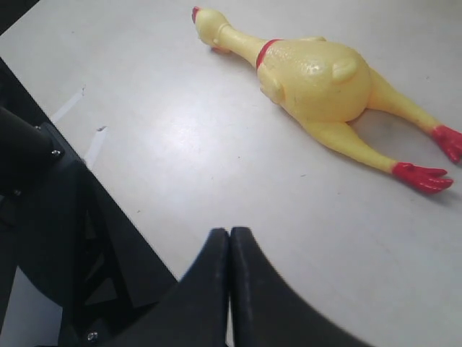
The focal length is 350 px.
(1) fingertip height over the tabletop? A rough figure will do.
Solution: 22 centimeters.
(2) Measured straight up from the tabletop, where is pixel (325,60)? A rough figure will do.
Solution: 8 centimeters.
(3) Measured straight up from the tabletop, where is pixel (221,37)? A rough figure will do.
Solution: 5 centimeters.
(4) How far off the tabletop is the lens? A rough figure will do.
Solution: 33 centimeters.
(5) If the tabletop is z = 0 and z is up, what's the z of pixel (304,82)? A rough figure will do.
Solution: 6 centimeters.
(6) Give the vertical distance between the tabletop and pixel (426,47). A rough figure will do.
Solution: 0 centimeters.
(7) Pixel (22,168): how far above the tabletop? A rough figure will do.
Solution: 5 centimeters.
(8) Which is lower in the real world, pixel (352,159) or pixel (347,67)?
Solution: Pixel (352,159).
